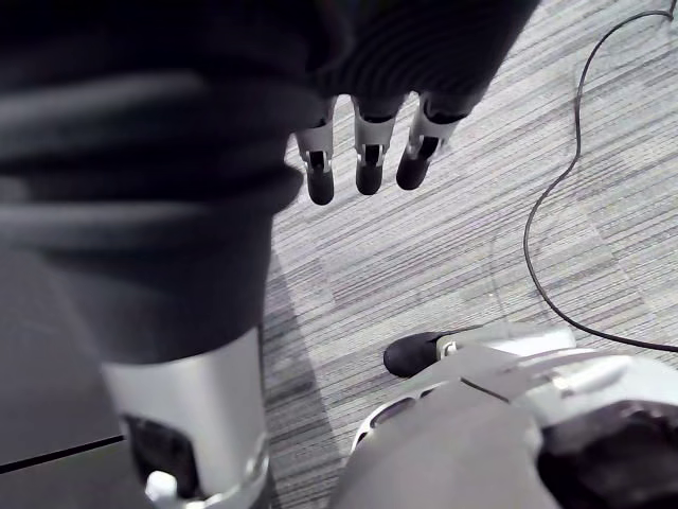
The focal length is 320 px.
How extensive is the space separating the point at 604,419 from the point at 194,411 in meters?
0.124

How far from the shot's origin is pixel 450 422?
0.120 metres

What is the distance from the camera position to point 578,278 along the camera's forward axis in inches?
20.62

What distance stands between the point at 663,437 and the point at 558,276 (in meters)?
0.524

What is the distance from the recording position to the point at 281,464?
651 mm

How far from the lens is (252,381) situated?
0.076 metres

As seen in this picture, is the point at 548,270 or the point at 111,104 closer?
the point at 111,104

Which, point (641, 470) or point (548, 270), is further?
point (548, 270)

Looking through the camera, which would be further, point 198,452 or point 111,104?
point 198,452

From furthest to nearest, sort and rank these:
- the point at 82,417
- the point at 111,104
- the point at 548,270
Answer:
1. the point at 548,270
2. the point at 82,417
3. the point at 111,104

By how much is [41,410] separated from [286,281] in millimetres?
527

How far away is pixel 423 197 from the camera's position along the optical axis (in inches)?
25.78

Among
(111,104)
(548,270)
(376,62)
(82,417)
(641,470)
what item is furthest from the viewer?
(548,270)

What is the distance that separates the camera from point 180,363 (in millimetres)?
59

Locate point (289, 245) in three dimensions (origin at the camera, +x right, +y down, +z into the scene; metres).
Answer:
(-0.097, -0.049, 0.762)

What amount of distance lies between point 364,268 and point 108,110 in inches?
25.16

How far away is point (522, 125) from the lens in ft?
2.001

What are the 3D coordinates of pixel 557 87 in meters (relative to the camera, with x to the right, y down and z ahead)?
(0.428, -0.335, 0.599)

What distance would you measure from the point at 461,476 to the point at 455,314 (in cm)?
52.8

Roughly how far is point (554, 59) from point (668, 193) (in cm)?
32.2

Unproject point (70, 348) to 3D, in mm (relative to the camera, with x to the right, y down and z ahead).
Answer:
(-221, 70, 272)

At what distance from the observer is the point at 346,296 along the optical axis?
0.675 m

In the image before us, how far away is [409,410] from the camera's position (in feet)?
0.503
